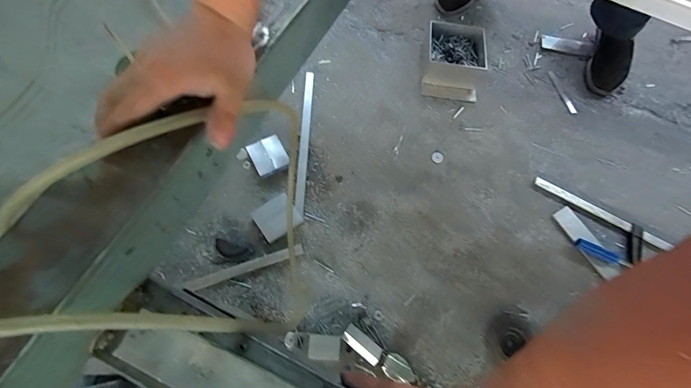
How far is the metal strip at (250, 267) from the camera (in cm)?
65.7
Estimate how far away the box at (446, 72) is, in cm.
86.2
